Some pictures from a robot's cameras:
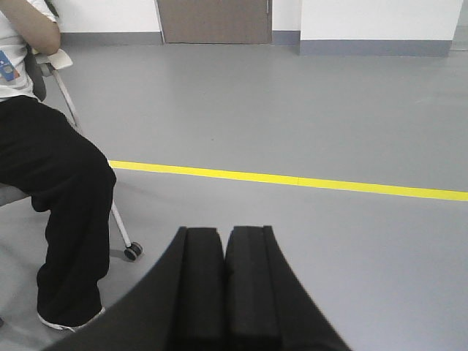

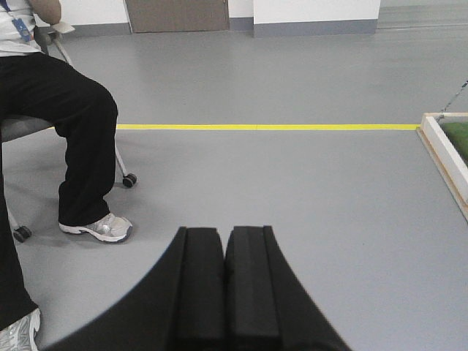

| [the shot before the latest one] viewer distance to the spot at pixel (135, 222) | 1.37 m |
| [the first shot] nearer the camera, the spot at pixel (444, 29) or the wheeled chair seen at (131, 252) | the wheeled chair seen at (131, 252) |
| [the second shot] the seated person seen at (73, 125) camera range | 1.16 m |
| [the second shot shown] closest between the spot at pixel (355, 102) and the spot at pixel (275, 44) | the spot at pixel (355, 102) |
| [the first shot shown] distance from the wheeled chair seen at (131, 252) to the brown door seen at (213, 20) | 2.26 m |
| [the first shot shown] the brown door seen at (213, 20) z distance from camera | 2.93 m |
